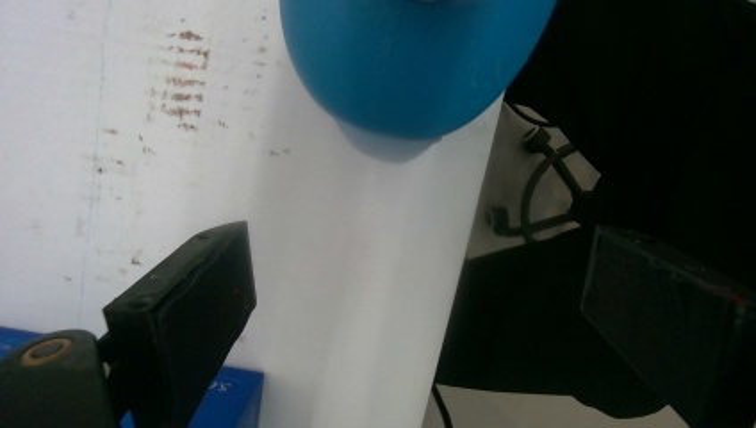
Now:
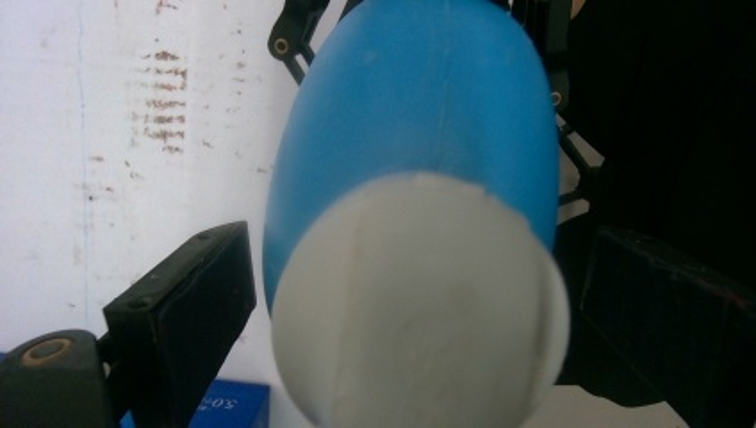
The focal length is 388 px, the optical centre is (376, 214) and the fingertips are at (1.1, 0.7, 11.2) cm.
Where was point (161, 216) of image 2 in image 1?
[169, 193]
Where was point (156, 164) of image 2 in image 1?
[169, 141]
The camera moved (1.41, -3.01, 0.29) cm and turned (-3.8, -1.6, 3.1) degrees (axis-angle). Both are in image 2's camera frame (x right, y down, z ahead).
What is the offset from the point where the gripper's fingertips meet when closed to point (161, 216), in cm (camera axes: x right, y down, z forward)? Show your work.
Same point in image 1: (169, 193)
Lens distortion: small
With the camera's turn undone = (169, 193) rotated by (3.8, 1.6, -3.1) degrees = (180, 178)
Shift in y = 178 - 216 = -38 px
Pixels from centre = 178 - 214 = -36 px
Depth = (focal length · move down - pixels from centre · move ahead) / shift = (388 · (-3.01) - (-36) · 0.29) / (-38) = (-1167.88 - (-10.44)) / (-38) = -1157.44 / (-38) = 30.5 cm
Right of the camera ≈ -17.1 cm
Down from the camera ≈ 0.2 cm
From the fingertips = (right, down, depth) - fingertips = (-17.1, 0.2, 30.5) - (1.1, 0.7, 11.2) = (-18.2, -0.5, 19.3) cm
Between the fingers? no
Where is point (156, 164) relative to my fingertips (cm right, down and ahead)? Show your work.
Same point in image 1: (169, 141)
Lens distortion: small
With the camera's turn undone = (169, 141) rotated by (3.8, 1.6, -3.1) degrees = (176, 126)
Shift in y = 126 - 164 = -38 px
Pixels from centre = 126 - 214 = -88 px
Depth = (focal length · move down - pixels from centre · move ahead) / shift = (388 · (-3.01) - (-88) · 0.29) / (-38) = (-1167.88 - (-25.52)) / (-38) = -1142.36 / (-38) = 30.1 cm
Right of the camera ≈ -17.4 cm
Down from the camera ≈ -3.9 cm
From the fingertips = (right, down, depth) - fingertips = (-17.4, -3.9, 30.1) - (1.1, 0.7, 11.2) = (-18.5, -4.6, 18.9) cm
Between the fingers? no
